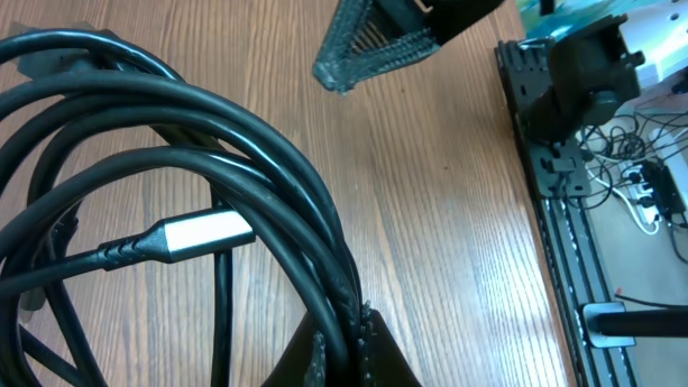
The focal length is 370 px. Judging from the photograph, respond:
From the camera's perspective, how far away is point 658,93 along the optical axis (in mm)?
1506

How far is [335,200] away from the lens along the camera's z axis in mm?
455

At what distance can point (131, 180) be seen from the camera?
450 millimetres

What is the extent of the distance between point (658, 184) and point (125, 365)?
1.799m

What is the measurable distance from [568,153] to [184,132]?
19.64 inches

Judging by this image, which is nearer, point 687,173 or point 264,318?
point 264,318

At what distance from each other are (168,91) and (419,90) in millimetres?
485

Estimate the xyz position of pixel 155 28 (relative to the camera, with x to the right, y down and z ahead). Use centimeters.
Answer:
(-27.4, -24.0, 53.4)

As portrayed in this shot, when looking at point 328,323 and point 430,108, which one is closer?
point 328,323

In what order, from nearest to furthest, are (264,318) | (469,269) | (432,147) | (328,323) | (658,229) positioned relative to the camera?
(328,323) < (264,318) < (469,269) < (432,147) < (658,229)

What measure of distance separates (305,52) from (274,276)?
0.323 m

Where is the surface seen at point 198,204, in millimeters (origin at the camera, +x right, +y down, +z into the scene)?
(-176, 14, 444)

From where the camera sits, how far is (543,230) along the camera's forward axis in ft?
1.472

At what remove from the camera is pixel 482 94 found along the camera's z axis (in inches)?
20.64

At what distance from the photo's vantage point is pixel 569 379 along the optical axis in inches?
15.59

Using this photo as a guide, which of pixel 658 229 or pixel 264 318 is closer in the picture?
pixel 264 318

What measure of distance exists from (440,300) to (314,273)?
378 millimetres

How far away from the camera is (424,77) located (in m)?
0.528

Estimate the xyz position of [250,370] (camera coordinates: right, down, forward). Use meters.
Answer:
(-0.098, 0.187, 0.383)

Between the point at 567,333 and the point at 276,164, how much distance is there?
45.7 cm

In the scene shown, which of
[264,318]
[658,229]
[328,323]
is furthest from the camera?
[658,229]

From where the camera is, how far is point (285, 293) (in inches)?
16.23

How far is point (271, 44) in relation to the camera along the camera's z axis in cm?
53.4
